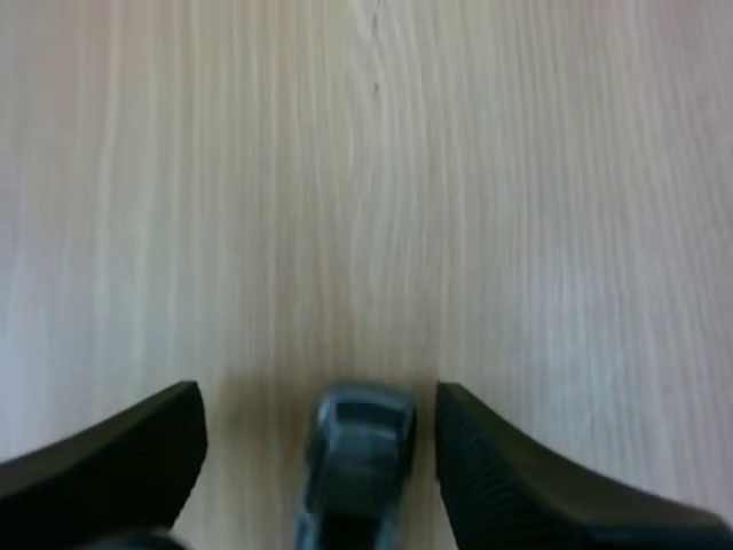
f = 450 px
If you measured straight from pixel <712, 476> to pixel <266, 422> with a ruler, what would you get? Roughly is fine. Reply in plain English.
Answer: Approximately 5 inches.
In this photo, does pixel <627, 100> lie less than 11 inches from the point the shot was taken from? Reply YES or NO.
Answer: YES
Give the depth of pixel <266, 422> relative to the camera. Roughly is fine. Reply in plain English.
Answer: It's about 5 inches away.
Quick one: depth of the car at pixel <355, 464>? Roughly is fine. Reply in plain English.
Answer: Close to 4 inches.
